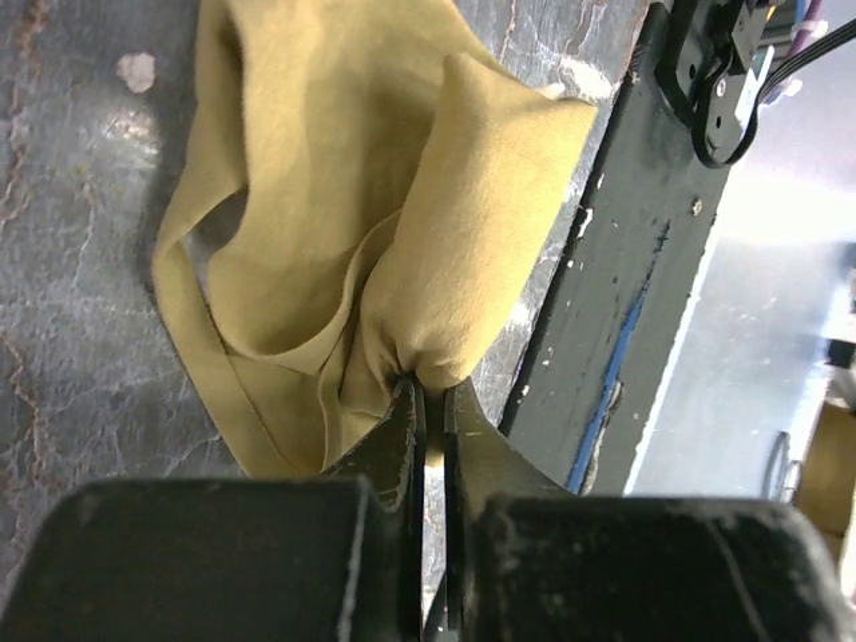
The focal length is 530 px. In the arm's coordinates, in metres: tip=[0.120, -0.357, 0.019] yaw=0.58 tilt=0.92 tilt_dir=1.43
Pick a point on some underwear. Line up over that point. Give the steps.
Underwear: at (335, 201)
Where the gripper would land: (398, 375)
Error right in the image ~ -0.023 m
Error up in the image ~ 0.052 m
Image right, in the arm's axes = (cos(yaw), sin(yaw)) = (cos(0.58), sin(0.58)) = (0.836, 0.548)
Image up, in the arm's axes = (-sin(yaw), cos(yaw)) = (-0.548, 0.836)
Move = error right * image right + error up * image up = -0.023 * (0.836, 0.548) + 0.052 * (-0.548, 0.836) = (-0.048, 0.031) m
Target = tip + move = (0.120, -0.357) + (-0.048, 0.031) = (0.072, -0.326) m
Distance to move = sqrt((-0.048)**2 + 0.031**2) = 0.057 m
Lined up before the move (within 0.02 m)? 0.057 >= 0.02, so no
